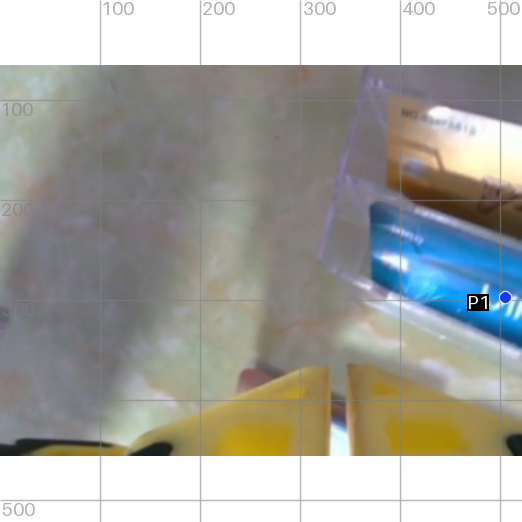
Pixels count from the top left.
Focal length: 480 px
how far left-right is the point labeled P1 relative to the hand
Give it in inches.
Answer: Close to 2.2 inches to the right.
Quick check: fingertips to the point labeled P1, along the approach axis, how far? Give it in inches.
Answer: The point labeled P1: 2.4 inches.
